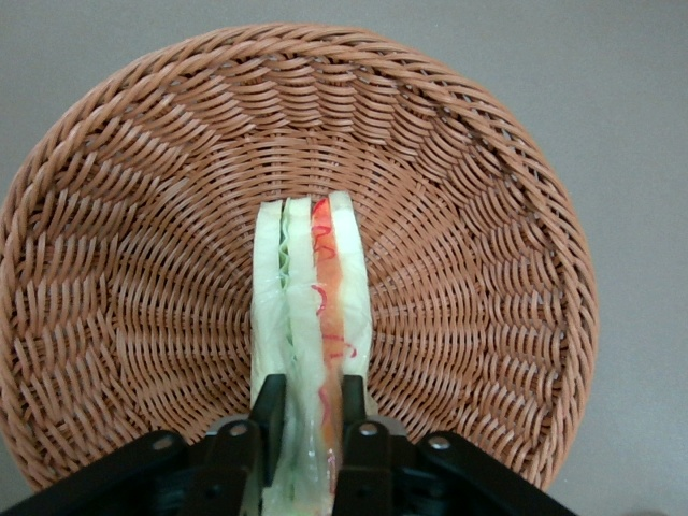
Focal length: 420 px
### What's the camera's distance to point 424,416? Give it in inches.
The distance between the lens and point 424,416 is 9.8in.

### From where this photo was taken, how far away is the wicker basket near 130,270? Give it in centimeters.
The wicker basket near 130,270 appears at a camera distance of 23.2cm.

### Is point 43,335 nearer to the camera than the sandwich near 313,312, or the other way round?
Looking at the sandwich near 313,312 and point 43,335, the camera sits closer to the sandwich near 313,312.

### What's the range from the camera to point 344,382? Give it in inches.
Looking through the camera, point 344,382 is about 5.9in away.

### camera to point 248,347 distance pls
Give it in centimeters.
The range from the camera to point 248,347 is 23.9cm.

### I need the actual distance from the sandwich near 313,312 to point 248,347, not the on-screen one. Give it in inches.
The estimated distance from point 248,347 to the sandwich near 313,312 is 3.6in.

